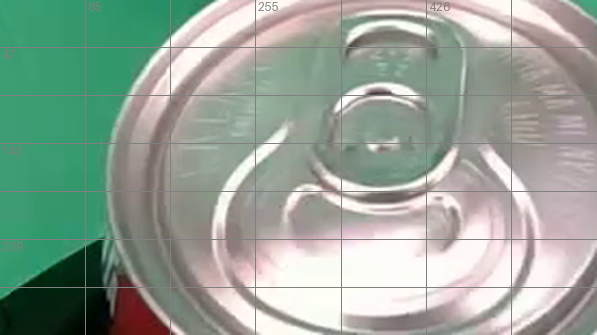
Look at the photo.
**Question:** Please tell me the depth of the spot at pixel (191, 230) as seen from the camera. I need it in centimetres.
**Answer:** 7.6 centimetres

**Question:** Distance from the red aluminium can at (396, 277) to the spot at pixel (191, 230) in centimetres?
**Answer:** 2.2 centimetres

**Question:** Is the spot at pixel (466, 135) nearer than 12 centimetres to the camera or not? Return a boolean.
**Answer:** true

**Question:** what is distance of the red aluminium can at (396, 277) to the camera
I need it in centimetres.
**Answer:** 7.1 centimetres

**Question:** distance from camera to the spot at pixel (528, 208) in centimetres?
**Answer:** 7.4 centimetres

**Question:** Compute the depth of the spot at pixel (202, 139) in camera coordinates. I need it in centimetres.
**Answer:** 8.1 centimetres

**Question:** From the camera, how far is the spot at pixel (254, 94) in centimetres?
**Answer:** 8.4 centimetres

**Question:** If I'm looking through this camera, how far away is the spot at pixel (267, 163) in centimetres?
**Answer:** 7.9 centimetres

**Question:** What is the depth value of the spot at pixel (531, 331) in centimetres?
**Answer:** 6.8 centimetres

